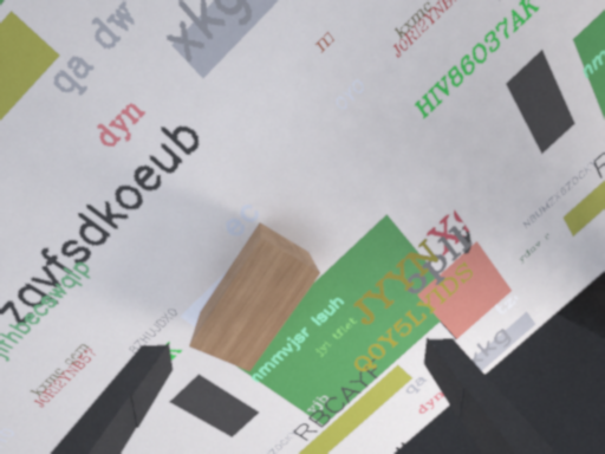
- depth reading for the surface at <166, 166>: 0.127 m
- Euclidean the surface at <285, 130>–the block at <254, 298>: 0.082 m
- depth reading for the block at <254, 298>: 0.123 m
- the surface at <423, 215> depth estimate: 0.159 m
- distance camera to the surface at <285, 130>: 0.133 m
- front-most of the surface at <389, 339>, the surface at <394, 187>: the surface at <394, 187>
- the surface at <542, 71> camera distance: 0.148 m
